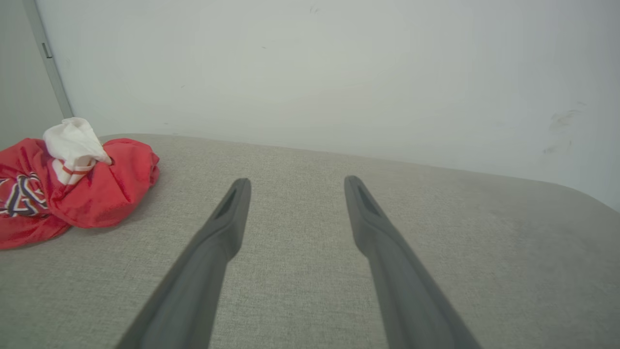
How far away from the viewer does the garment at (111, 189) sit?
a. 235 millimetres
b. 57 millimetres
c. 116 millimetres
a. 235 millimetres
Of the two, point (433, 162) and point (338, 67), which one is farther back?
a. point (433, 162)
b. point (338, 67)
a. point (433, 162)
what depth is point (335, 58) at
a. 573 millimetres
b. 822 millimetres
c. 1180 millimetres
a. 573 millimetres
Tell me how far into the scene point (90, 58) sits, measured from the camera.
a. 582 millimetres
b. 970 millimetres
a. 582 millimetres
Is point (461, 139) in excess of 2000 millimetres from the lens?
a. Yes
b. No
b. No
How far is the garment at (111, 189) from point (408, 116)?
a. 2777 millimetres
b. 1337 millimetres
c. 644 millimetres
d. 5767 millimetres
c. 644 millimetres
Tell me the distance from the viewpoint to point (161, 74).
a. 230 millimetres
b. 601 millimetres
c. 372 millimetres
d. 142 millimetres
b. 601 millimetres
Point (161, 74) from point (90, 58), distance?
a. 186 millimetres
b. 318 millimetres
a. 186 millimetres
